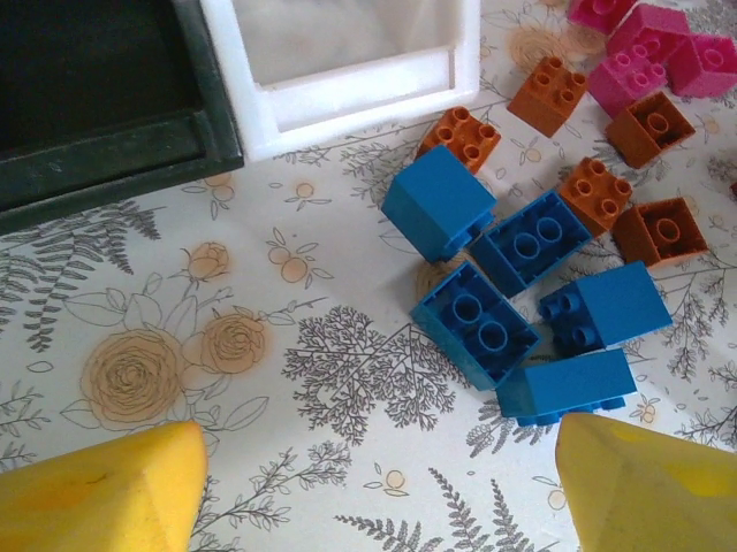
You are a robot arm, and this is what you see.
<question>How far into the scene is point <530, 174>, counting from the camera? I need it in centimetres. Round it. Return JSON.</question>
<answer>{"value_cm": 25}</answer>
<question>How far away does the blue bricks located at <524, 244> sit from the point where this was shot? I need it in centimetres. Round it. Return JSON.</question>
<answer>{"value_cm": 22}</answer>
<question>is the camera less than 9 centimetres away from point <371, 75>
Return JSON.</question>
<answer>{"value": false}</answer>
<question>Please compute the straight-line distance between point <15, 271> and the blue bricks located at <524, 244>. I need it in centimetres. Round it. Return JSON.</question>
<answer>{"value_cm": 23}</answer>
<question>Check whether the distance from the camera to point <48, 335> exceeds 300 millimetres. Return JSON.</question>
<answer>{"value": false}</answer>
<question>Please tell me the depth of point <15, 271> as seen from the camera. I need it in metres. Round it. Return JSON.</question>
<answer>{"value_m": 0.19}</answer>
